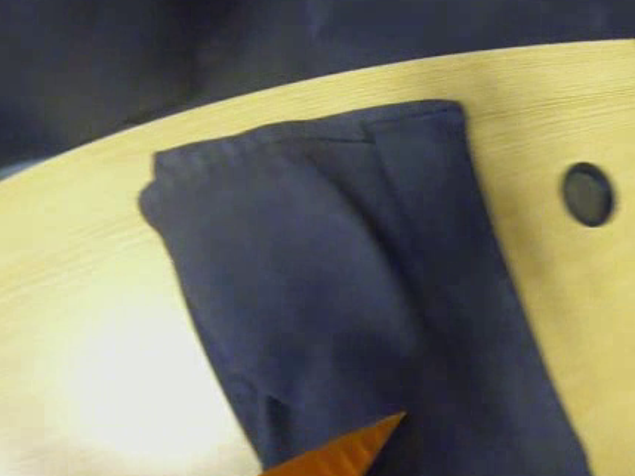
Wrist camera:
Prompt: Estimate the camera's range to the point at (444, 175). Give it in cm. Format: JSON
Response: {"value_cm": 31.8}

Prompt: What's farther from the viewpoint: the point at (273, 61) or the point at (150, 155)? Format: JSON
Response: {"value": "point at (273, 61)"}

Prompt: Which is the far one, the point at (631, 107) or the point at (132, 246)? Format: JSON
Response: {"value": "point at (631, 107)"}

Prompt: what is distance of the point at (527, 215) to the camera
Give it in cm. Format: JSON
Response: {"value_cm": 32.4}

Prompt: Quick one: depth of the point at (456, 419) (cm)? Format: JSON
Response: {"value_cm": 28.5}

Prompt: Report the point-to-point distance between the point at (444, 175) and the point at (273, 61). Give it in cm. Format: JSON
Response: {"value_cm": 54.7}

